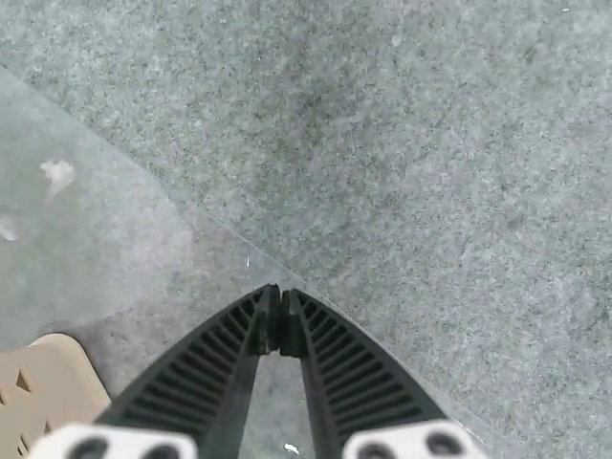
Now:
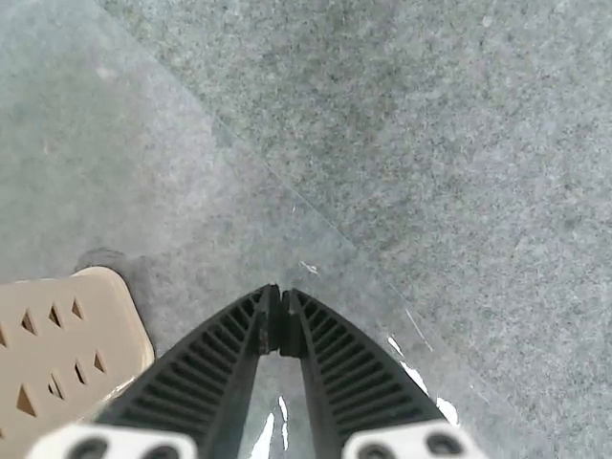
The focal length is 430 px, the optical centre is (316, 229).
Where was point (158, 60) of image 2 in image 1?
[87, 124]
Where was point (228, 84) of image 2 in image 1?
[157, 137]
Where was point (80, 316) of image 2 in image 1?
[27, 388]
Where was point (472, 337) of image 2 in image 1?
[435, 352]
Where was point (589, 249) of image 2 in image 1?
[537, 247]
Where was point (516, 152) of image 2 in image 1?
[447, 161]
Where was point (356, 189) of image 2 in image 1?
[295, 221]
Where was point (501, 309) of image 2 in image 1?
[459, 320]
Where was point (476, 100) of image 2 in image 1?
[399, 117]
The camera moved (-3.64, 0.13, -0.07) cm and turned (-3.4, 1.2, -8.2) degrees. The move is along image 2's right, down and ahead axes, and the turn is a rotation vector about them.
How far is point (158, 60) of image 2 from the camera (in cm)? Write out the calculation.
Match in image 1: (87, 124)
Lens distortion: small
Without the rotation = (87, 124) rotated by (3.4, -1.2, 8.2) degrees = (91, 62)
Disparity in x = 91 - 158 = -67 px
Pixels from centre = 91 - 316 = -225 px
Depth = (focal length * move right - pixels from centre * move ahead) / disparity = (430 * (-3.64) - (-225) * (-0.07)) / (-67) = (-1565.2 - 15.75) / (-67) = -1580.95 / (-67) = 23.6 cm
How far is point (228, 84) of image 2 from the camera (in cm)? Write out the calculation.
Match in image 1: (157, 137)
Lens distortion: small
Without the rotation = (157, 137) rotated by (3.4, -1.2, 8.2) degrees = (161, 86)
Disparity in x = 161 - 228 = -67 px
Pixels from centre = 161 - 316 = -155 px
Depth = (focal length * move right - pixels from centre * move ahead) / disparity = (430 * (-3.64) - (-155) * (-0.07)) / (-67) = (-1565.2 - 10.85) / (-67) = -1576.05 / (-67) = 23.5 cm
